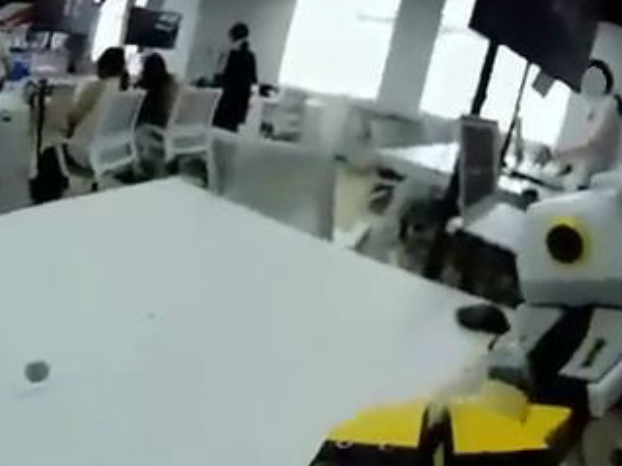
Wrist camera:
Work out how far point (233, 135) is from the camera's viewpoint. Answer: 1.19 m.
Range to point (318, 45)? Answer: 5.14 m.
please estimate depth for point (361, 49) Answer: 4.83 m.
What's the range from the camera to point (137, 334)? Answer: 0.56 m.
